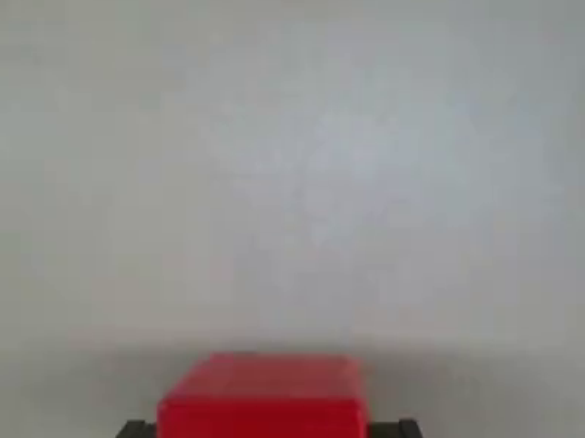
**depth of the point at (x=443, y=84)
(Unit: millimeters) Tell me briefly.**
The distance between the lens and the point at (x=443, y=84) is 220 mm.

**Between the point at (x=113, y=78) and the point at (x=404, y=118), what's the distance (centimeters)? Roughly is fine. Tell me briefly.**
Taking depth into account, the point at (x=113, y=78) and the point at (x=404, y=118) are 11 cm apart.

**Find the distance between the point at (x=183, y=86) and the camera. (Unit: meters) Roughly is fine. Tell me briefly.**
The distance between the lens and the point at (x=183, y=86) is 0.23 m.

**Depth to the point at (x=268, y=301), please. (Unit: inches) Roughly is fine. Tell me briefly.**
The point at (x=268, y=301) has a depth from the camera of 9 in.

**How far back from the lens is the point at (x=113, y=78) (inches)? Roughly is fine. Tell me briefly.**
The range from the camera to the point at (x=113, y=78) is 9 in.

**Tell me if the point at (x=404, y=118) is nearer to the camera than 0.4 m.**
Yes.

